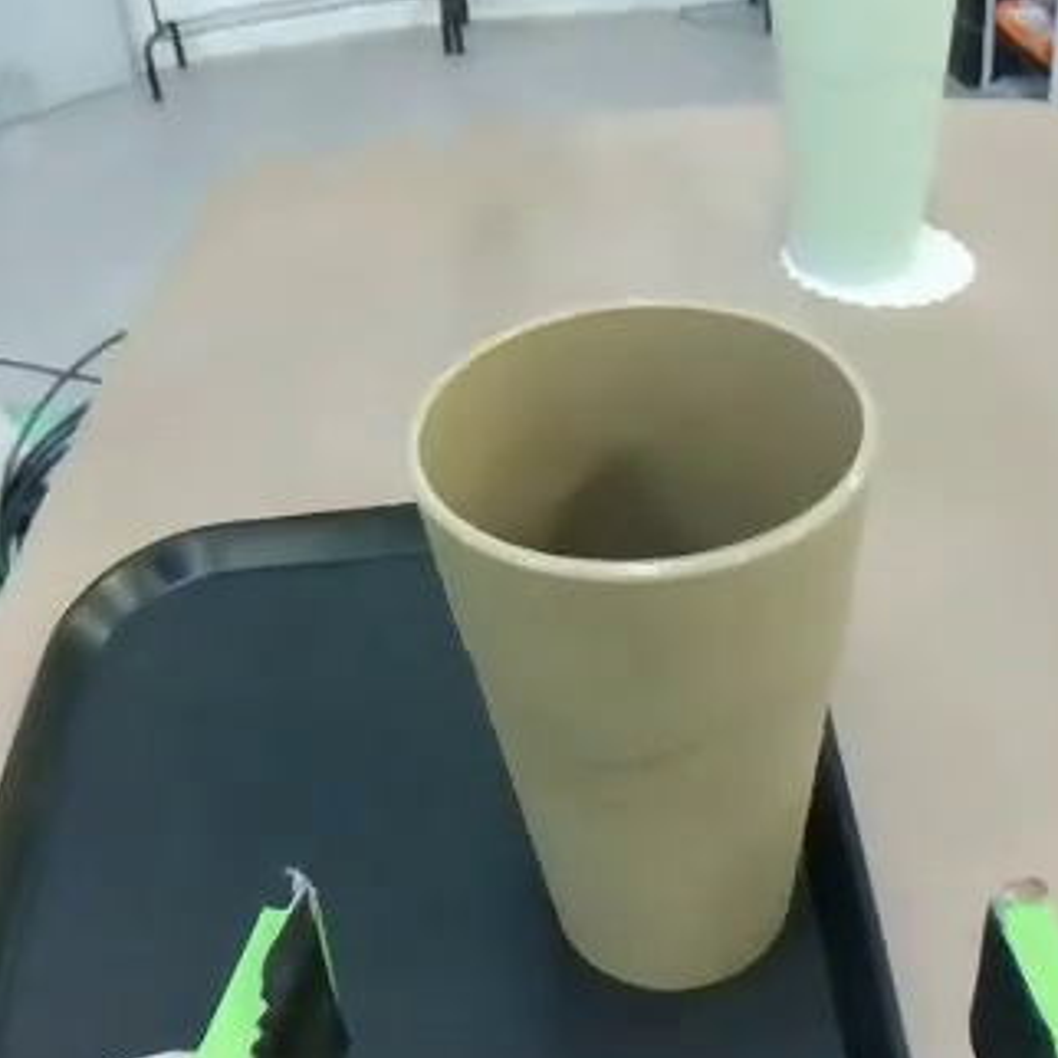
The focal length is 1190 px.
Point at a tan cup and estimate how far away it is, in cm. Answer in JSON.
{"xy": [645, 635], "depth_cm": 19.1}
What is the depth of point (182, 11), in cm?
338.4
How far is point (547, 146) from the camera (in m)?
0.712
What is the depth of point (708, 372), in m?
0.246
